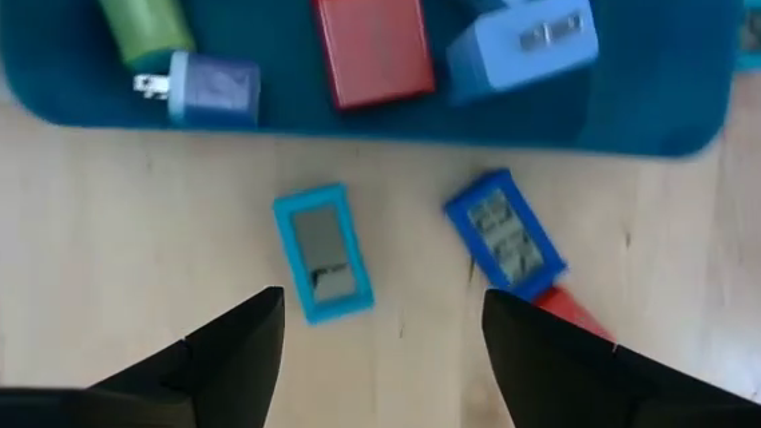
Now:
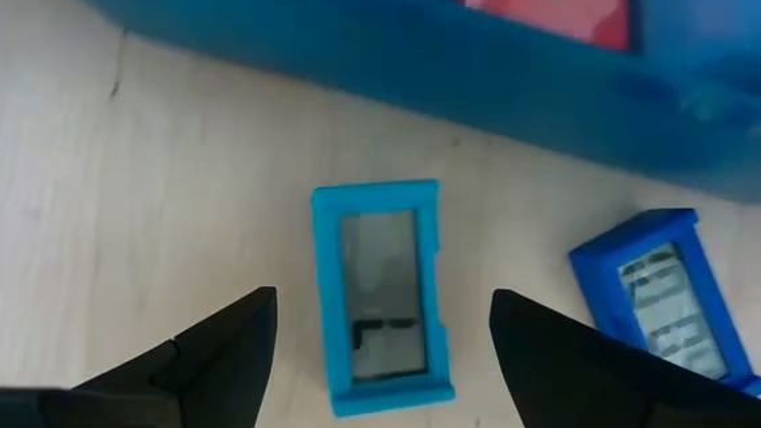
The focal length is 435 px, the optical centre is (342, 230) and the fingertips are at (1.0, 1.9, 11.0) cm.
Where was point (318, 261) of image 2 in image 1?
[283, 242]
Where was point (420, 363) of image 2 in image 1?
[353, 288]
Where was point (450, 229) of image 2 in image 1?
[361, 206]
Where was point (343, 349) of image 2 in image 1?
[307, 288]
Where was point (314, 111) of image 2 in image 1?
[264, 151]
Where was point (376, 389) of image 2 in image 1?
[329, 307]
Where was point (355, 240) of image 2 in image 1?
[301, 226]
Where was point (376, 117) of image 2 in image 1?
[302, 146]
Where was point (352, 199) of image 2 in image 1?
[295, 204]
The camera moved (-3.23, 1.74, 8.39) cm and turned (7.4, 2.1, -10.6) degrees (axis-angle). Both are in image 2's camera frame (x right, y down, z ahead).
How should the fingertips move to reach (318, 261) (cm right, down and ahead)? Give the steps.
Same point in image 1: (283, 242)
Lens distortion: small
With the camera's turn undone = (283, 242) rotated by (-7.4, -2.1, 10.6) degrees = (260, 286)
Disparity in x = 260 - 318 = -58 px
Pixels from centre = 260 - 342 = -82 px
Depth = (focal length * move right - pixels from centre * move ahead) / disparity = (435 * (-3.23) - (-82) * 8.39) / (-58) = (-1405.05 - (-687.98)) / (-58) = -717.07 / (-58) = 12.4 cm
Right of the camera = (x - centre x) * depth / focal length = (318 - 342) * 12.4 / 435 = -0.7 cm
Down from the camera = (y - centre y) * depth / focal length = (261 - 230) * 12.4 / 435 = 0.9 cm
From the fingertips = (right, down, depth) - fingertips = (-0.7, 0.9, 12.4) - (1.0, 1.9, 11.0) = (-1.7, -1.0, 1.4) cm
Between the fingers? no
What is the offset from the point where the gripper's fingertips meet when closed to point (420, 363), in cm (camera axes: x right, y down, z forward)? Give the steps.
Same point in image 1: (353, 288)
Lens distortion: small
With the camera's turn undone = (353, 288) rotated by (-7.4, -2.1, 10.6) degrees = (321, 346)
Disparity in x = 321 - 420 = -99 px
Pixels from centre = 321 - 342 = -21 px
Depth = (focal length * move right - pixels from centre * move ahead) / disparity = (435 * (-3.23) - (-21) * 8.39) / (-99) = (-1405.05 - (-176.19)) / (-99) = -1228.86 / (-99) = 12.4 cm
Right of the camera = (x - centre x) * depth / focal length = (420 - 342) * 12.4 / 435 = 2.2 cm
Down from the camera = (y - centre y) * depth / focal length = (363 - 230) * 12.4 / 435 = 3.8 cm
From the fingertips = (right, down, depth) - fingertips = (2.2, 3.8, 12.4) - (1.0, 1.9, 11.0) = (1.2, 1.9, 1.4) cm
Between the fingers? no
